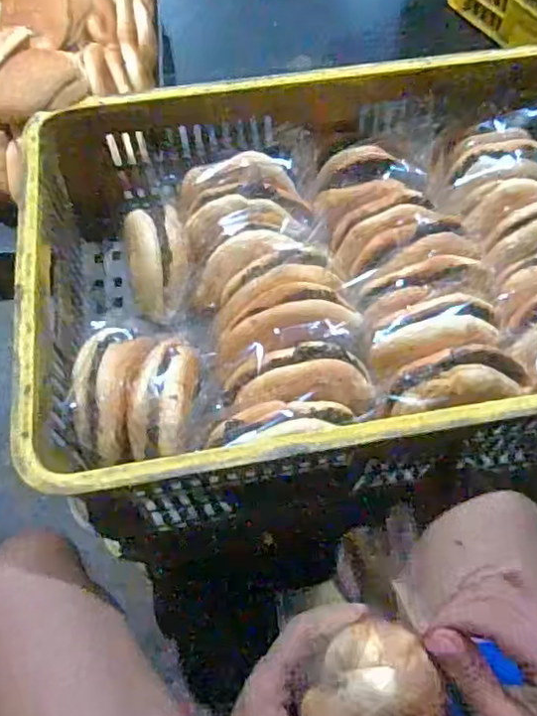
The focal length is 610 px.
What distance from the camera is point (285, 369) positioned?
547mm

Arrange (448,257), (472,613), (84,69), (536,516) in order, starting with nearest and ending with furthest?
(472,613) < (536,516) < (448,257) < (84,69)

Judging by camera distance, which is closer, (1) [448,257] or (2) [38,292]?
(2) [38,292]

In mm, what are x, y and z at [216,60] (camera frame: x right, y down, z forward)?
(-175, -1044, 2132)

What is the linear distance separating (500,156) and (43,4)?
0.90 meters

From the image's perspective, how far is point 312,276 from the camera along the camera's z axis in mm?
598

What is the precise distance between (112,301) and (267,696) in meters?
0.48

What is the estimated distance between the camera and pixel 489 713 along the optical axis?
267 mm

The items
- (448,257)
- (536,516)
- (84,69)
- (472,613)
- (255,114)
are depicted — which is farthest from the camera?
(84,69)

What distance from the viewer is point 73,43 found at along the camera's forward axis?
3.731 ft

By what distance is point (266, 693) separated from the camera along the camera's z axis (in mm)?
310

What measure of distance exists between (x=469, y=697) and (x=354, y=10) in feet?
6.94

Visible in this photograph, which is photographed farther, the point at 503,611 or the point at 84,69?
the point at 84,69

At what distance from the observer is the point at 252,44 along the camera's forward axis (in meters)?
2.11

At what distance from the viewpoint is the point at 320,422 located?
0.52 m

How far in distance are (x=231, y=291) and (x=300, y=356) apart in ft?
0.35

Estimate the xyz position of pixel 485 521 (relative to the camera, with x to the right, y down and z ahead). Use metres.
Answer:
(0.179, 0.133, 0.493)

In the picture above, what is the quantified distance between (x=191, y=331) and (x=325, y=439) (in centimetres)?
22.9

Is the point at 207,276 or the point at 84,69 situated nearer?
the point at 207,276

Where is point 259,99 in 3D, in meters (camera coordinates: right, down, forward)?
(-0.008, -0.288, 0.678)

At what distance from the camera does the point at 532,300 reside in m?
0.60

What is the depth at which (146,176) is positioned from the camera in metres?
0.71

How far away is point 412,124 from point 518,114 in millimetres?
125
